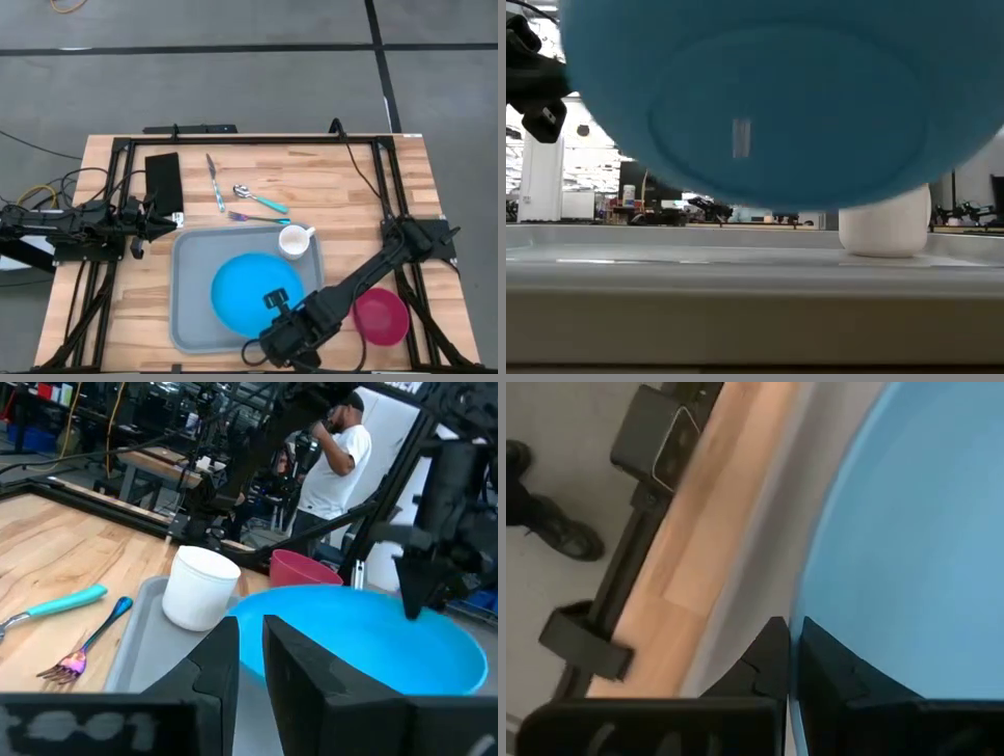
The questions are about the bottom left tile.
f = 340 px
> At what distance from the camera does pixel (436, 499) appear? Tell me briefly.
Roughly 0.398 m.
> So how far is pixel (465, 474) from pixel (436, 499)? Tell me briefly.
Straight line: 0.037 m.
> i need the depth for pixel (7, 457)
Answer in a sentence.
The camera is 3.317 m from pixel (7, 457).
> Order pixel (273, 733) and pixel (465, 474) by distance to the camera: which is closest? Answer in a sentence.
I'd say pixel (273, 733).
> Give me the depth of pixel (338, 716). Answer in a sentence.
It's roughly 0.055 m from the lens.
> How far away from the viewer does pixel (33, 563) sit? Answer in a sentence.
Its depth is about 0.444 m.
> How much distance separates the camera from pixel (193, 517)? Tell me briefly.
Looks like 0.742 m.
